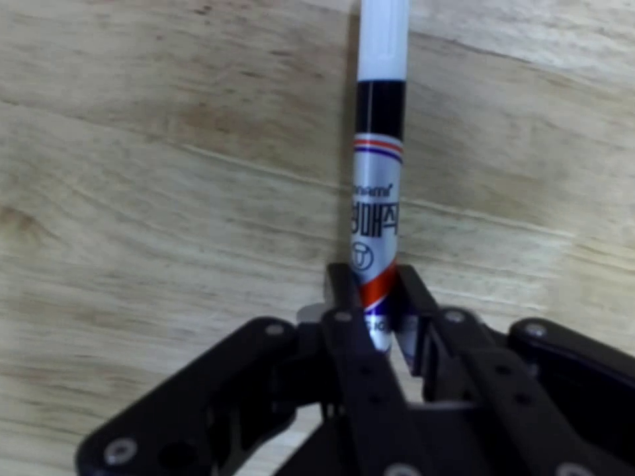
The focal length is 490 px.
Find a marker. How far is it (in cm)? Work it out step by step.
Position in the image: (381, 58)
Edge pixels: (353, 173), (400, 176)
Size in the image = sqrt((400 - 353)^2 + (176 - 173)^2) = 47 px
Real size: about 1.5 cm
Distance from the camera = focal length * real size / size in the image = 490 * 1.5 / 47 = 15.6 cm
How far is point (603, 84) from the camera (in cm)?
16.1
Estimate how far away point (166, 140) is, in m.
0.16
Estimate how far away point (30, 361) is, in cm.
18.6
